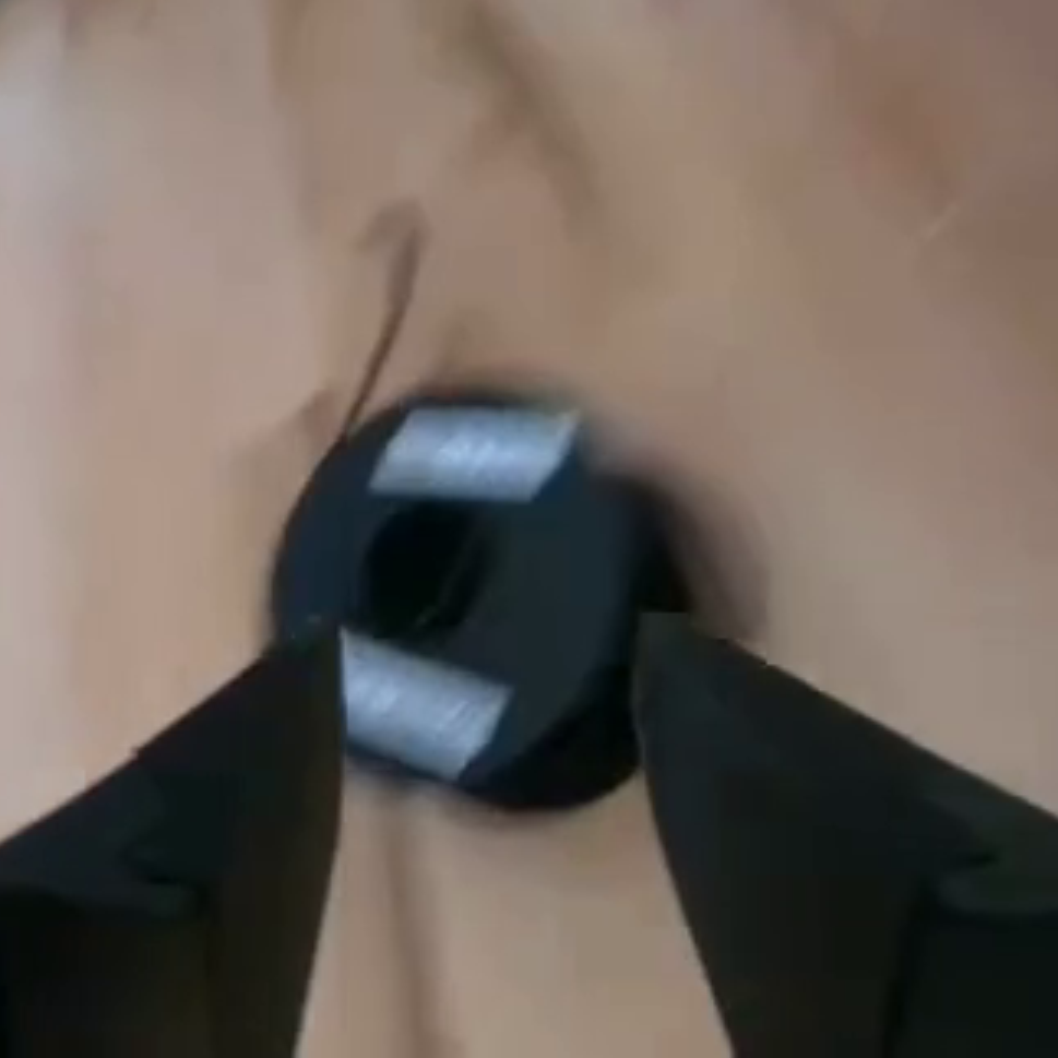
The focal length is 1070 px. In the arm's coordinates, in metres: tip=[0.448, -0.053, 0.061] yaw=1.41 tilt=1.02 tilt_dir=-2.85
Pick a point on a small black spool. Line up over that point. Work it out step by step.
Small black spool: at (499, 584)
Spot straight below the gripper: (750, 796)
Gap right in the picture ≈ -0.021 m
Gap up in the picture ≈ 0.027 m
Picture right, in the arm's axes = (cos(yaw), sin(yaw)) = (cos(1.41), sin(1.41)) = (0.160, 0.987)
Picture up, in the arm's axes = (-sin(yaw), cos(yaw)) = (-0.987, 0.160)
Move = gap right · picture right + gap up · picture up = -0.021 · (0.160, 0.987) + 0.027 · (-0.987, 0.160) = (-0.030, -0.016) m
Goal = tip + move = (0.448, -0.053) + (-0.030, -0.016) = (0.418, -0.069) m
Length of the move = √((-0.030)² + (-0.016)²) = 0.034 m
Lined up before moving (within 0.02 m)? 0.034 ≥ 0.02, so no
